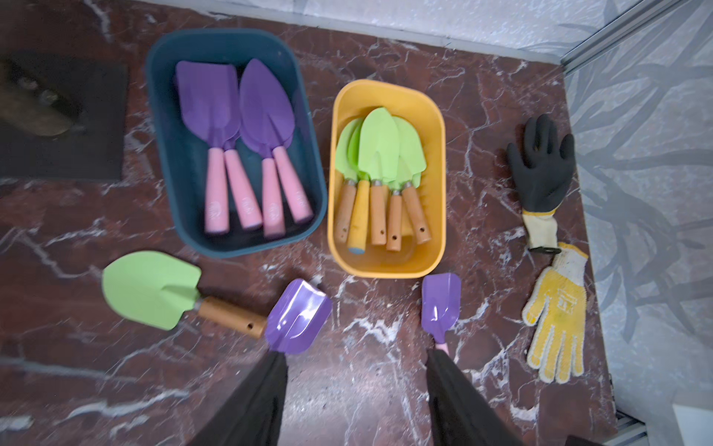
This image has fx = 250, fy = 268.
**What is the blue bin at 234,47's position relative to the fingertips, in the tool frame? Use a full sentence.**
For the tool tip to get to the blue bin, move it 151 mm left, 130 mm up and 308 mm forward.

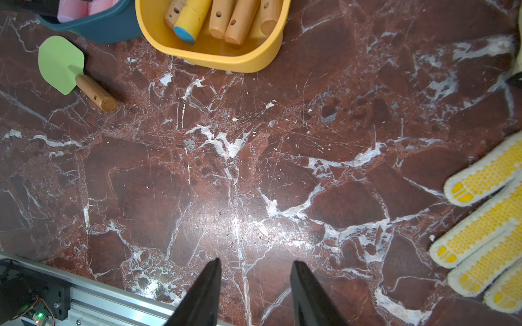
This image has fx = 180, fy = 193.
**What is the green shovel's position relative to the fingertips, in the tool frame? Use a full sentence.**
For the tool tip to get to the green shovel, move it 323 mm left, 99 mm up and 277 mm forward.

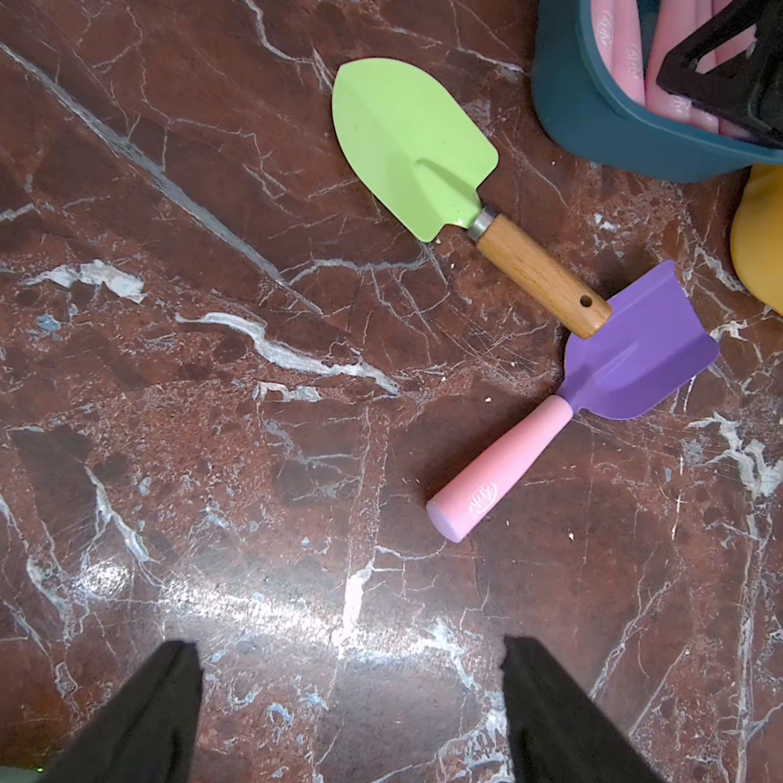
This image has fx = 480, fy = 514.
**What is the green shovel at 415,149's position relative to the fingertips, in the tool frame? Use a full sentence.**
For the tool tip to get to the green shovel at 415,149, move it 38 mm right, 81 mm up and 238 mm forward.

